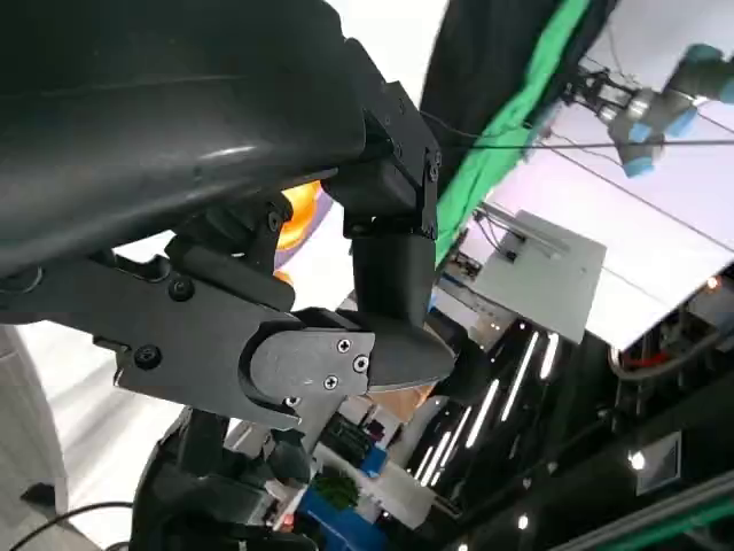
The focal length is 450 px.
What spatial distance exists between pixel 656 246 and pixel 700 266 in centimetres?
19.9

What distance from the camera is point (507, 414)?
4.888 metres

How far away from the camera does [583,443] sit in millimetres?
3774

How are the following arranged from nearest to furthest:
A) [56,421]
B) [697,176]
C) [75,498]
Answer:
[56,421] → [75,498] → [697,176]

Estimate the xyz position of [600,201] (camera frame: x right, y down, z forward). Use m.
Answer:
(1.036, -0.347, 2.049)

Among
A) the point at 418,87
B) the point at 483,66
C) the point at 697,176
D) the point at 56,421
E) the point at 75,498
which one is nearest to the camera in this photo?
the point at 56,421

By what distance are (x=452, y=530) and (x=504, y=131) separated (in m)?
5.171

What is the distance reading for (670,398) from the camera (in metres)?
3.468

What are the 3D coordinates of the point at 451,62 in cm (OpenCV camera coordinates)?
(13.7, -37.7, 78.6)

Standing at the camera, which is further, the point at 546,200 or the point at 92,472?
the point at 546,200

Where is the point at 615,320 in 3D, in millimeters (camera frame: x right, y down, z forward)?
(1236, 223, 2292)

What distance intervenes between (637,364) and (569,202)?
244.9 cm

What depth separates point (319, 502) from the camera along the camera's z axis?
517.9 centimetres

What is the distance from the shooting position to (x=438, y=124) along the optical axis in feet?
2.820

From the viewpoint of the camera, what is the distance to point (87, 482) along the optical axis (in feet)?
1.207

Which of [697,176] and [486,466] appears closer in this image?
[697,176]

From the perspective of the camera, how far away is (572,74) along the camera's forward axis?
1154 mm

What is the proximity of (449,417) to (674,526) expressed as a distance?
3093 mm

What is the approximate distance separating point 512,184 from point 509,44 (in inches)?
60.81

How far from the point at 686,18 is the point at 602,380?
3433mm

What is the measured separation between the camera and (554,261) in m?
1.492

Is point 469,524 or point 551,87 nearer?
point 551,87

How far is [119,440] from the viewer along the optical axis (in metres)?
0.380
